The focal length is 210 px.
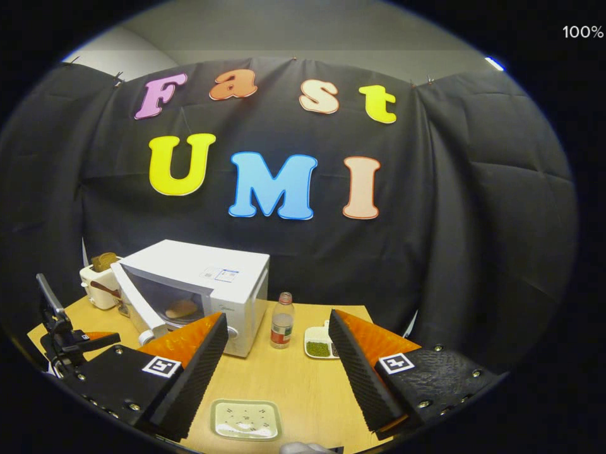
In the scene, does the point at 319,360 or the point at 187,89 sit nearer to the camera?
the point at 319,360

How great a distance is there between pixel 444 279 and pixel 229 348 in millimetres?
776

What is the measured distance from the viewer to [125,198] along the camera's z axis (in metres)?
0.671

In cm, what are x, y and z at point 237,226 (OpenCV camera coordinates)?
(-26.4, -0.2, 79.0)

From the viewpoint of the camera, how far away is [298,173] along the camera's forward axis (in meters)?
0.775

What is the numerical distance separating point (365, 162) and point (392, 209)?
25.0cm

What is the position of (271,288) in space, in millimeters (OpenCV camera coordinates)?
(-134, 307, 842)

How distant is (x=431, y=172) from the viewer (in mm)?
738

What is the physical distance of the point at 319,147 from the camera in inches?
29.98

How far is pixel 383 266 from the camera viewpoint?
33.09 inches

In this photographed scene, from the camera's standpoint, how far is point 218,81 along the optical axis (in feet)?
2.160

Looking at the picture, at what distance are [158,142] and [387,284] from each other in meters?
1.297

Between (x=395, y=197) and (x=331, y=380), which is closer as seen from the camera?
(x=331, y=380)

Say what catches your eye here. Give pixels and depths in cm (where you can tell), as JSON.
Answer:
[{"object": "table", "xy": [306, 384]}, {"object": "divided dish", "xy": [320, 345], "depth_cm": 49.6}, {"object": "pale square tray", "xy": [245, 419]}, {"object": "microwave", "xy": [199, 278], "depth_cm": 40.9}, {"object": "bottle", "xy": [282, 328], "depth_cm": 45.9}]

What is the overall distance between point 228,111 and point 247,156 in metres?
0.271

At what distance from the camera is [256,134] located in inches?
28.86

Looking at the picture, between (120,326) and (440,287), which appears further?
(440,287)

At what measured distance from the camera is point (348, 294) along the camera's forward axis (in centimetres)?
85.7
